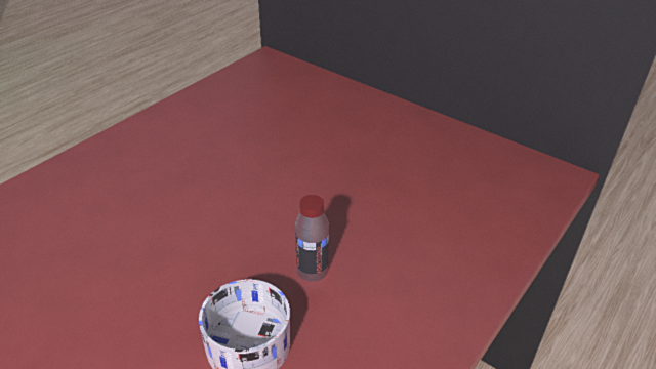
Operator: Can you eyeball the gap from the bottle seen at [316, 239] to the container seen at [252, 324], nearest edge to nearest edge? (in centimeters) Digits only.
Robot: 7
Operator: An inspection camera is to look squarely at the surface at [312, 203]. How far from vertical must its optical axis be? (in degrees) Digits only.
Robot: 0
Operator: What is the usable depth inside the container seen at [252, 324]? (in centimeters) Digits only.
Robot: 5
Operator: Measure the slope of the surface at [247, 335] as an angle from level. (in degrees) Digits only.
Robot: 0
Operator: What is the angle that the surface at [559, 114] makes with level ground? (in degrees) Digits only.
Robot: 90
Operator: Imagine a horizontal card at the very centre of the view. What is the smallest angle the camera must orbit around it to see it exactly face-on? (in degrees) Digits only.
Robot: 51
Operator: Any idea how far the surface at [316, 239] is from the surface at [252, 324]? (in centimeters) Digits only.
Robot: 13
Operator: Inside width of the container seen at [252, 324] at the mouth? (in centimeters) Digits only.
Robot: 10
